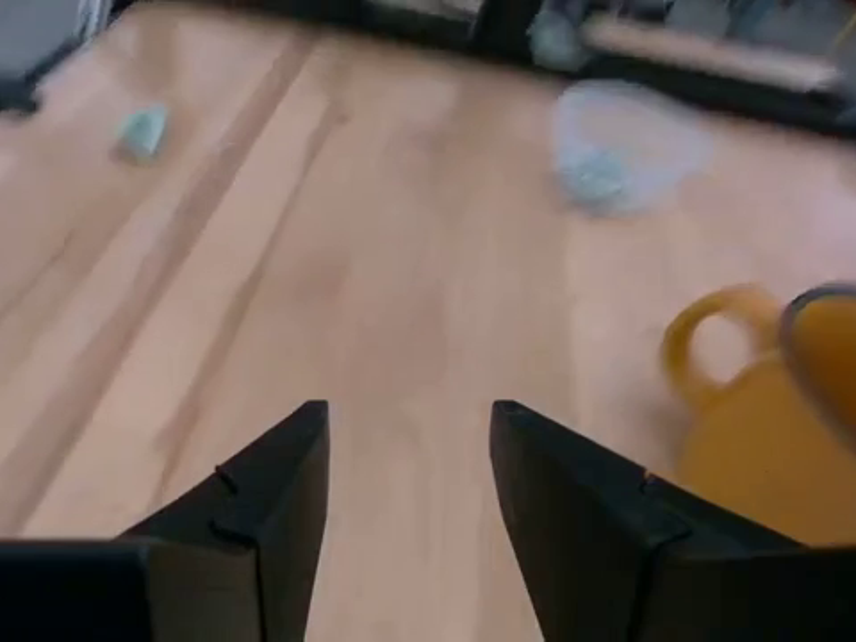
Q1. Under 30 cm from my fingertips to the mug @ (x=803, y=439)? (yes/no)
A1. Yes

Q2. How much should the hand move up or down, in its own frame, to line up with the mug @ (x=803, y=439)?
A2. Down 5.8 cm

